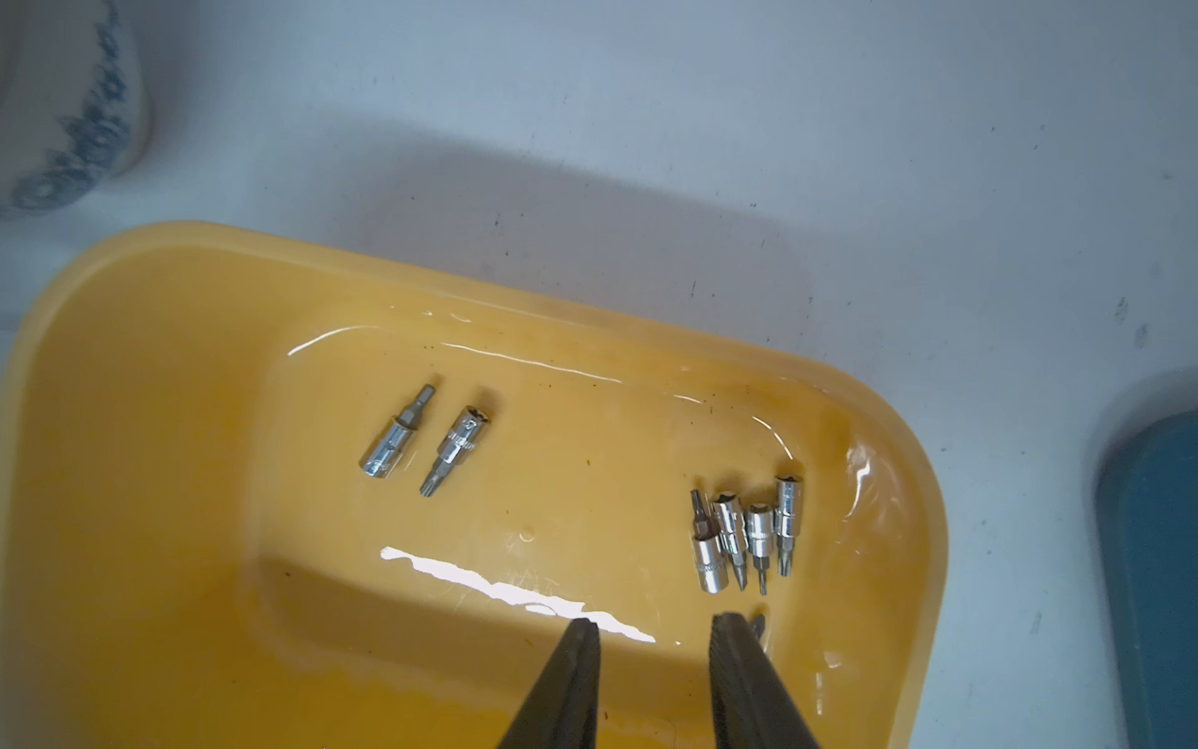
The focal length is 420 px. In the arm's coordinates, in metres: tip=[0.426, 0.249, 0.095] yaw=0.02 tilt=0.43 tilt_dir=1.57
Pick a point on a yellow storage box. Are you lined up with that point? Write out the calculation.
Yellow storage box: pixel (195, 260)
Going straight down, the gripper lands at: (625, 510)
Error right in the image ≈ -0.118 m
Error up in the image ≈ 0.080 m
Image right, in the arm's axes = (cos(yaw), sin(yaw)) = (cos(0.02), sin(0.02)) = (1.000, 0.020)
Image up, in the arm's axes = (-sin(yaw), cos(yaw)) = (-0.020, 1.000)
Move = error right * image right + error up * image up = -0.118 * (1.000, 0.020) + 0.080 * (-0.020, 1.000) = (-0.120, 0.078) m
Target = tip + move = (0.426, 0.249) + (-0.120, 0.078) = (0.306, 0.327) m
Distance to move = sqrt((-0.120)^2 + 0.078^2) = 0.143 m
Lined up (within 0.02 m)? 0.143 >= 0.02, so no
